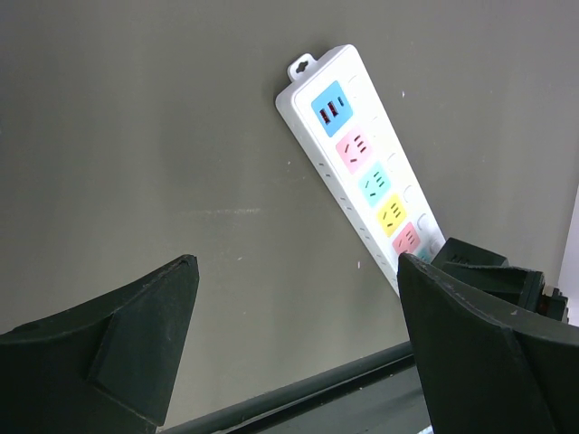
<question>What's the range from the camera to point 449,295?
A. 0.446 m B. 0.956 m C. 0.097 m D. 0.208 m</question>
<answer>C</answer>
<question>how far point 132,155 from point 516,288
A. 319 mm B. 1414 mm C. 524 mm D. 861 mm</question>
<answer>A</answer>
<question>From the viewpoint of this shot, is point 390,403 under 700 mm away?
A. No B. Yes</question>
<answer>B</answer>
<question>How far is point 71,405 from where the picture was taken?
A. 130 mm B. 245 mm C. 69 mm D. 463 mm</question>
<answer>C</answer>
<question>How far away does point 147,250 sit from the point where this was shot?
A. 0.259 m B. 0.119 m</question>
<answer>A</answer>
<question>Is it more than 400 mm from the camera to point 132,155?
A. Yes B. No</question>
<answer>B</answer>
